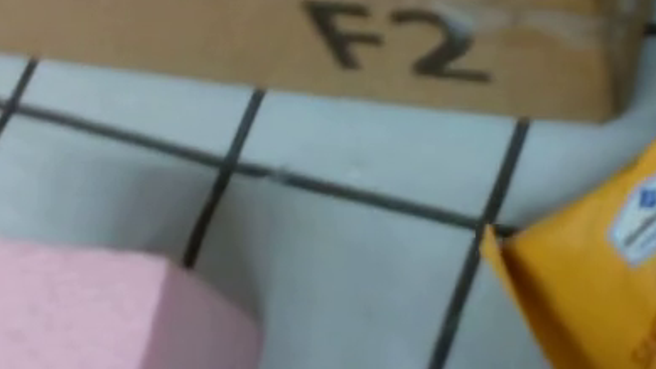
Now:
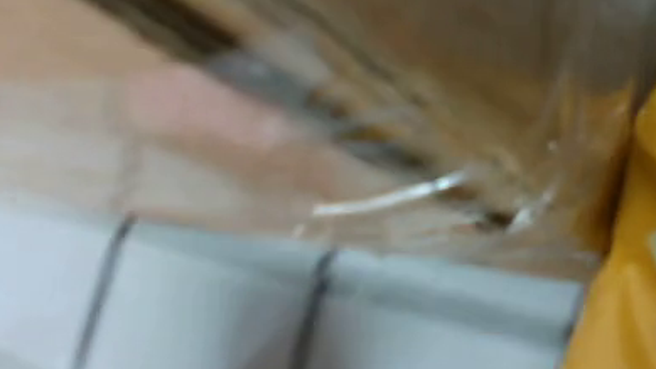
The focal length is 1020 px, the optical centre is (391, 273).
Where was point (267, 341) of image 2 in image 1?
[162, 224]
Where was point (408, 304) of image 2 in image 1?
[324, 188]
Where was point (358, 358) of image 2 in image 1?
[264, 243]
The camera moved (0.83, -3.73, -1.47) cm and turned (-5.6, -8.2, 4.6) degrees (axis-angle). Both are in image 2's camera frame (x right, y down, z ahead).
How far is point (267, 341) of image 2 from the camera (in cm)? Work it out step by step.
In image 1: (162, 224)
Lens distortion: small
Corrected for the turn = (162, 224) rotated by (5.6, 8.2, -4.6) degrees = (303, 138)
Disparity in y = 138 - 341 = -203 px
Pixels from centre = 138 - 273 = -135 px
Depth = (focal length × move down - pixels from centre × move ahead) / disparity = (1020 × (-3.73) - (-135) × (-1.47)) / (-203) = (-3804.6 - 198.45) / (-203) = -4003.05 / (-203) = 19.7 cm
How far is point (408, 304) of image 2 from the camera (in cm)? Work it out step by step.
In image 1: (324, 188)
Lens distortion: small
Corrected for the turn = (324, 188) rotated by (5.6, 8.2, -4.6) degrees = (460, 86)
Disparity in y = 86 - 304 = -218 px
Pixels from centre = 86 - 273 = -187 px
Depth = (focal length × move down - pixels from centre × move ahead) / disparity = (1020 × (-3.73) - (-187) × (-1.47)) / (-218) = (-3804.6 - 274.89) / (-218) = -4079.49 / (-218) = 18.7 cm
